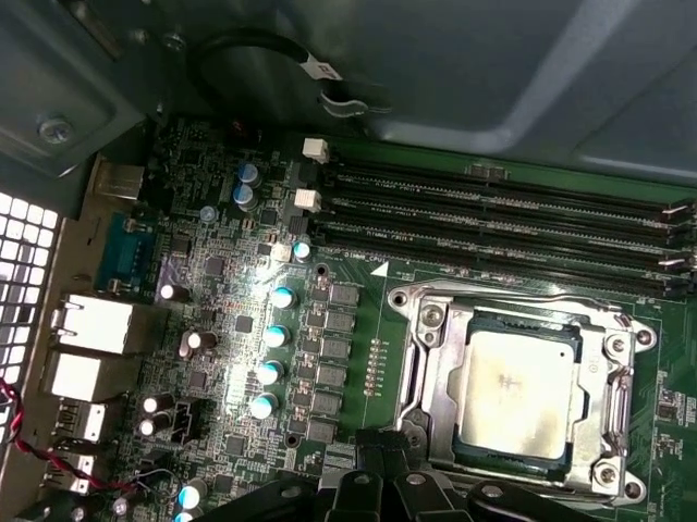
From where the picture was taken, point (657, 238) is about 16.5 cm away.
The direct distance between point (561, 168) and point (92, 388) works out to 19.3 cm.
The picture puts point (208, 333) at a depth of 16.7 cm.
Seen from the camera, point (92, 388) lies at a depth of 14.2 cm.
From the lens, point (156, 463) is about 15.5 cm away.
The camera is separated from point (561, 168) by 17.4 cm.
